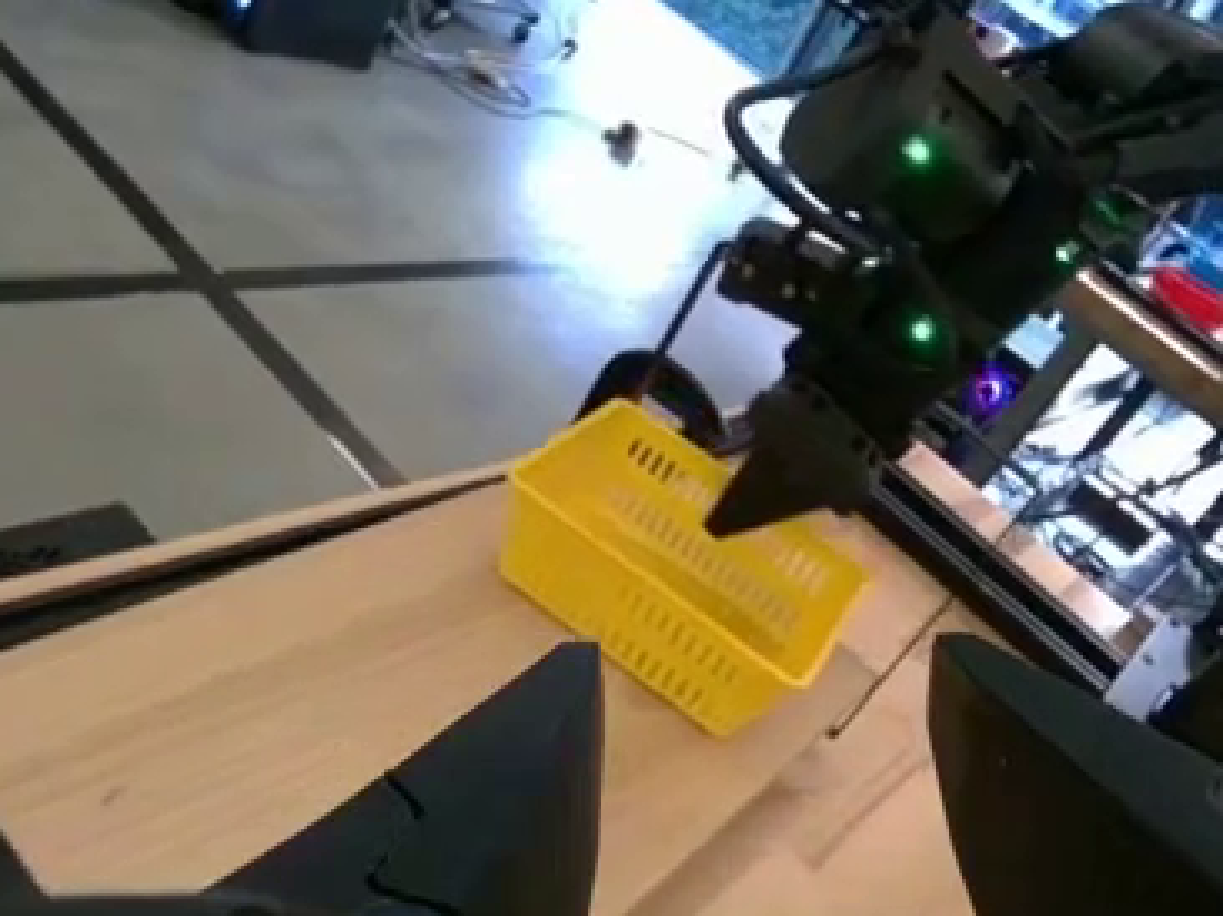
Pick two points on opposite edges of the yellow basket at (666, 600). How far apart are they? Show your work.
True size ≈ 17.1 cm
Edge pixels: (532, 456), (818, 671)
Size in the image = √((818 − 532)² + (671 − 456)²) = 358 px
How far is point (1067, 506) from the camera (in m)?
2.835
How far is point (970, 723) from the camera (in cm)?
9.4
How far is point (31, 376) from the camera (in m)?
1.787
